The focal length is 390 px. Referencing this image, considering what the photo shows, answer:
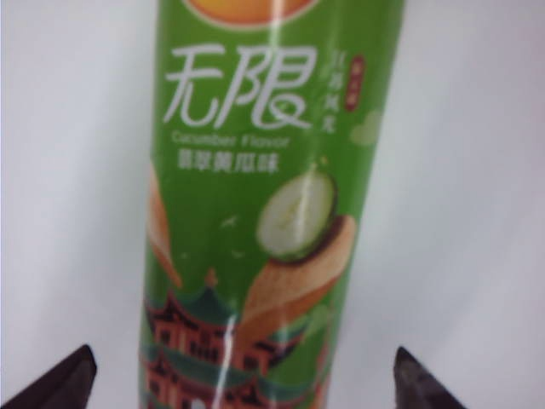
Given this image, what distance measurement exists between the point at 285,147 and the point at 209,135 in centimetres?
1.8

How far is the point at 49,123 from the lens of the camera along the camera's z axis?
6.52 inches

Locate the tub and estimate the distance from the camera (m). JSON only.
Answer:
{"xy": [256, 196], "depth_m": 0.093}

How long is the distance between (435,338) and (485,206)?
0.065 metres

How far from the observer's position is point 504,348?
179mm

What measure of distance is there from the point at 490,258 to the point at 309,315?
0.105 metres

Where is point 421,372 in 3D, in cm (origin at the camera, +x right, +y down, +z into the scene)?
(3.1, 3.7, 8.6)

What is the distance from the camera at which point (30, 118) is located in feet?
0.543

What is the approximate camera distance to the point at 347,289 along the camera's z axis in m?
0.176

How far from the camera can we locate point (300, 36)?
85 mm

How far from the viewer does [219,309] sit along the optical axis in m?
0.101

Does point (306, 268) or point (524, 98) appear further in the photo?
point (524, 98)

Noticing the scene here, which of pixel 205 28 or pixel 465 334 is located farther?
pixel 465 334

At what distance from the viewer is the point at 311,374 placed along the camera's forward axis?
0.113 metres

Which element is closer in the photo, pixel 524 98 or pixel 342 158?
pixel 342 158

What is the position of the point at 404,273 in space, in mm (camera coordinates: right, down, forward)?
(56, 31, 173)

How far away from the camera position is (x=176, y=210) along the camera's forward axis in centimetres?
9.9

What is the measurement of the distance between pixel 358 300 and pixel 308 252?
0.088 metres
